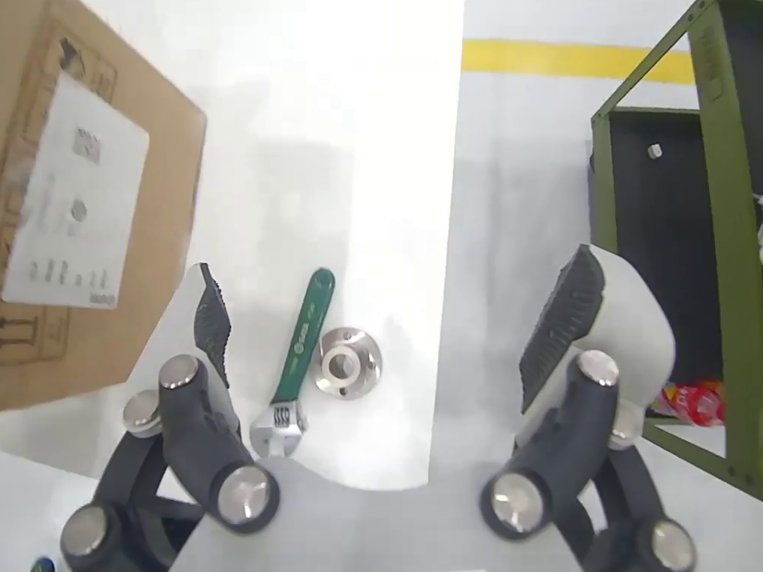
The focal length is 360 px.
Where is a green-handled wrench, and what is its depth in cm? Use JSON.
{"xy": [302, 350], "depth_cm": 28.6}
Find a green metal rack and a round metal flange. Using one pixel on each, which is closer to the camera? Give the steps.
Green metal rack: at (733, 246), depth: about 43.1 cm
Round metal flange: at (349, 363), depth: about 28.8 cm
Depths: 28.8 < 43.1
Closer to the camera: round metal flange
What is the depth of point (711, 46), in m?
0.477
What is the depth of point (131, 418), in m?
0.076
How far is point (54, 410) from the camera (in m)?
0.301
